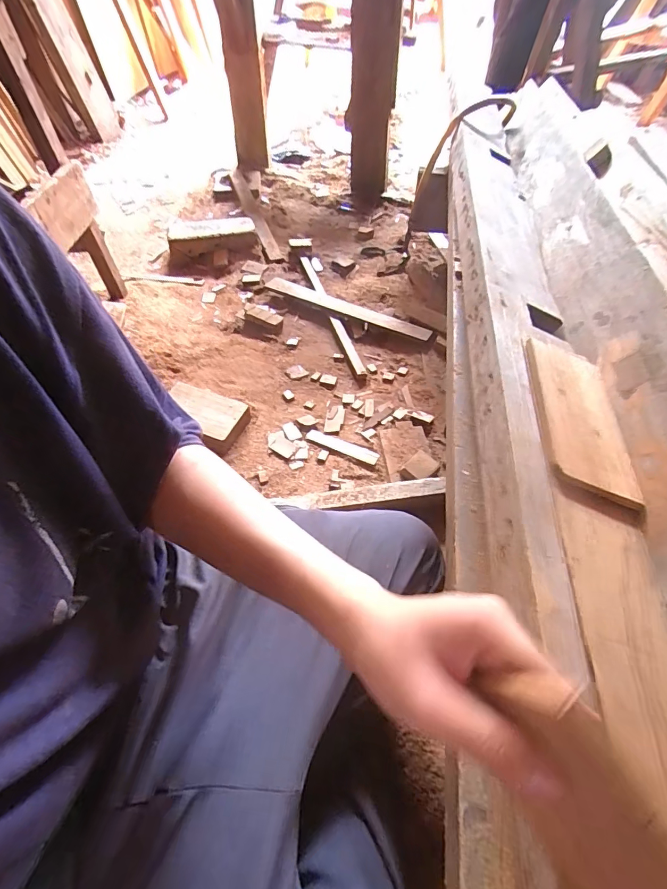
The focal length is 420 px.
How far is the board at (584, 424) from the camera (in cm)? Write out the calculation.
Opposite edges: (528, 339), (640, 512)
Real span ≈ 23.3 cm
Apparent span = sqrt((640 - 528)^2 + (512 - 339)^2) = 206 px
Depth = focal length * real span / apparent span = 420 * 23.3 / 206 = 47.5 cm
